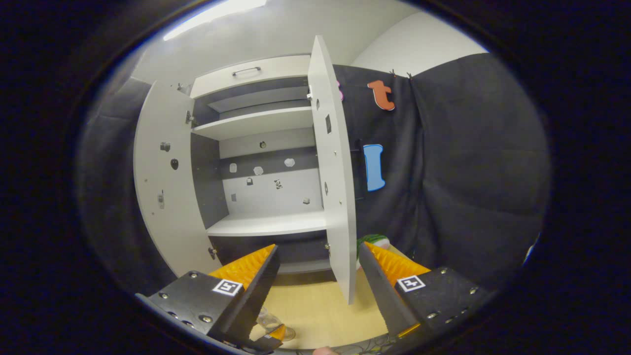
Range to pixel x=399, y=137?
Depth: 0.926 m.
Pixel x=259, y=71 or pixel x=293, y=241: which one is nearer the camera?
That's pixel x=259, y=71.
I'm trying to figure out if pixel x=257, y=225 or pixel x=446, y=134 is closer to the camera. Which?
Going with pixel x=257, y=225.
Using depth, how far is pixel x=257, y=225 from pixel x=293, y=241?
Roughly 0.323 m in a straight line.
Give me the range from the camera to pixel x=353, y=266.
The camera is 0.276 m from pixel x=353, y=266.
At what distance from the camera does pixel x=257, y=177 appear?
It's 0.757 m away.
